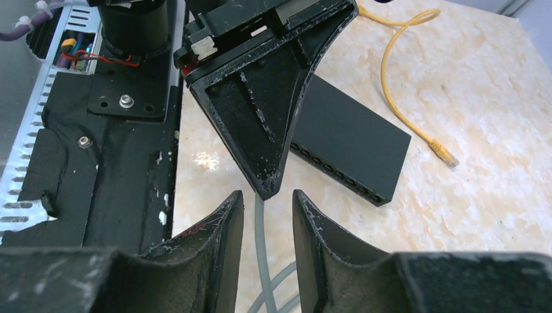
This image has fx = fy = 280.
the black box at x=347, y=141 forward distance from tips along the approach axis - 5 in
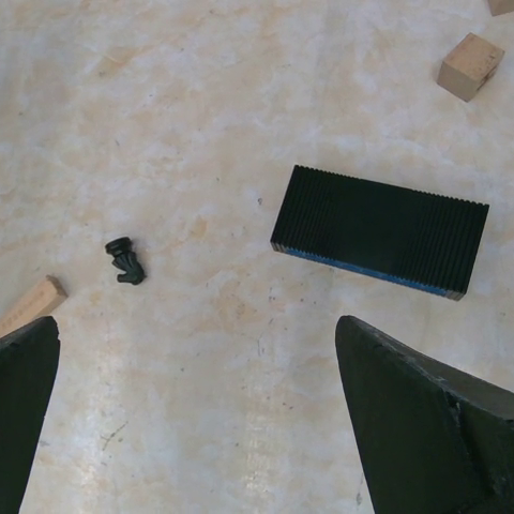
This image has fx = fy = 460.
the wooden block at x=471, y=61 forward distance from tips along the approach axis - 10 in
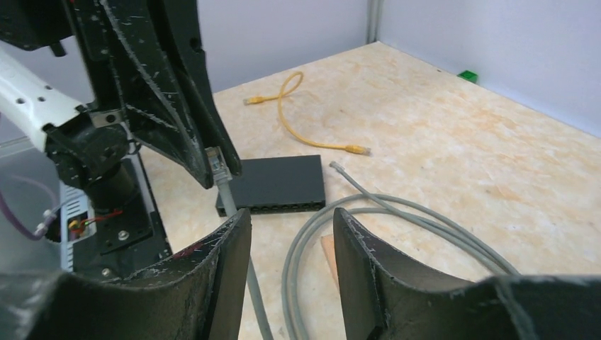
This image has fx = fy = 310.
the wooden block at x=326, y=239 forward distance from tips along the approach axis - 4 in
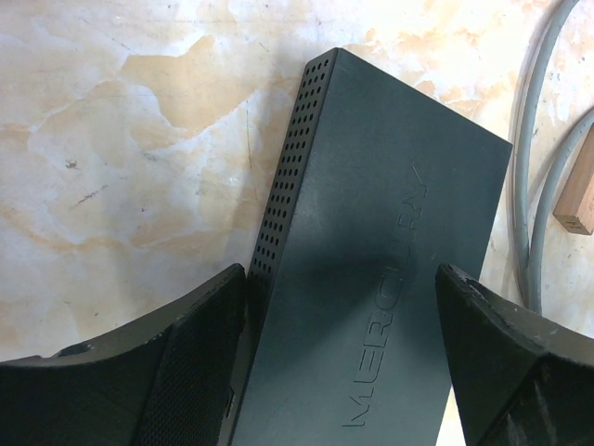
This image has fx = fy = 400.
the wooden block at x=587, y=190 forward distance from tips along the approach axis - 4 in
